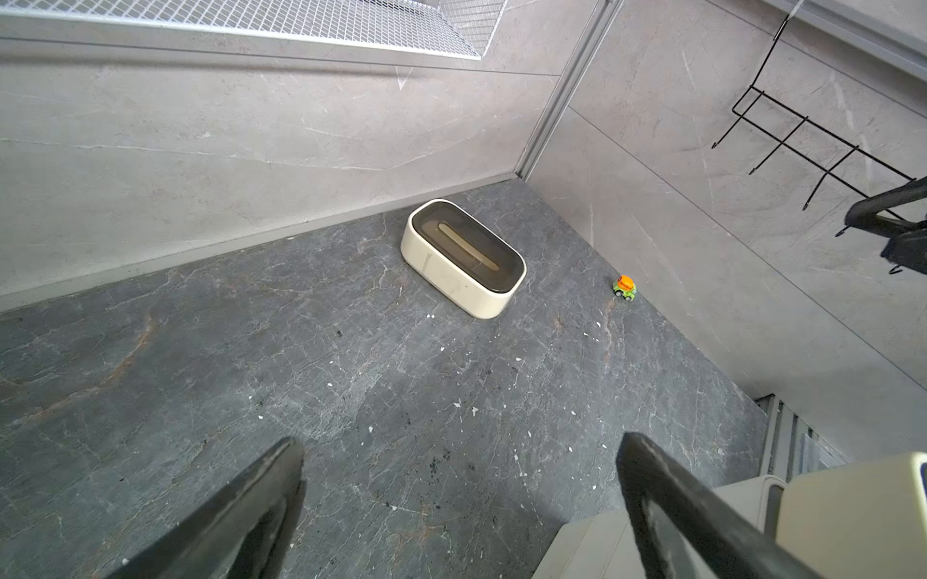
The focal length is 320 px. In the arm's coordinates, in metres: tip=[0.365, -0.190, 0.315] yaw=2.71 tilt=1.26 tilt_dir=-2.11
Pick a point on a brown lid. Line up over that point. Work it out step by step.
Brown lid: at (455, 234)
Spot straight below the gripper: (364, 567)
Gap right in the picture ≈ 0.059 m
Gap up in the picture ≈ 0.386 m
Picture right, in the arm's axes = (cos(yaw), sin(yaw)) = (cos(2.71), sin(2.71)) = (-0.908, 0.418)
Picture up, in the arm's axes = (-sin(yaw), cos(yaw)) = (-0.418, -0.908)
Move = gap right · picture right + gap up · picture up = 0.059 · (-0.908, 0.418) + 0.386 · (-0.418, -0.908) = (-0.215, -0.326) m
Target = tip + move = (0.365, -0.190) + (-0.215, -0.326) = (0.150, -0.516) m
Length of the move = √((-0.215)² + (-0.326)²) = 0.391 m
Lined up to begin with (within 0.02 m)? 0.391 ≥ 0.02, so no
